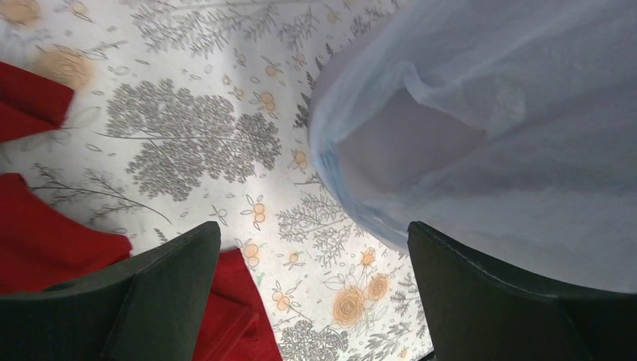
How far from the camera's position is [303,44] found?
0.297m

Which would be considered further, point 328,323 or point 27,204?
point 328,323

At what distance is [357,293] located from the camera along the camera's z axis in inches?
13.43

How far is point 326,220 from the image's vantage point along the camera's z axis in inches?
12.48

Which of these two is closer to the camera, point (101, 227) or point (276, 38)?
point (101, 227)

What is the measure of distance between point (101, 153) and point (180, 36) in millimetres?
103

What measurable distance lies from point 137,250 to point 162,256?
161 mm

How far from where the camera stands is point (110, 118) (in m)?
0.220

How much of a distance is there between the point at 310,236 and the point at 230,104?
0.139 m

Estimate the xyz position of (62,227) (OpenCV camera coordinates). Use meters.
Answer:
(-0.146, 0.025, 0.181)

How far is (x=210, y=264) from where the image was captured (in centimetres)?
13.4

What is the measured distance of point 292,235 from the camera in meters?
0.298

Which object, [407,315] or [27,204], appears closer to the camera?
[27,204]

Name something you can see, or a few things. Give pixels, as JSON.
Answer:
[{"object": "draped bag", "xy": [496, 106]}]

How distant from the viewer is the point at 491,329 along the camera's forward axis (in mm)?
79

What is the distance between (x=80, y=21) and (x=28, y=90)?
0.189ft

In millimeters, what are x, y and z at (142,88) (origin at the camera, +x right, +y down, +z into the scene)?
(-128, -69, 230)

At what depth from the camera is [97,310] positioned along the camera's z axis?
0.066 meters
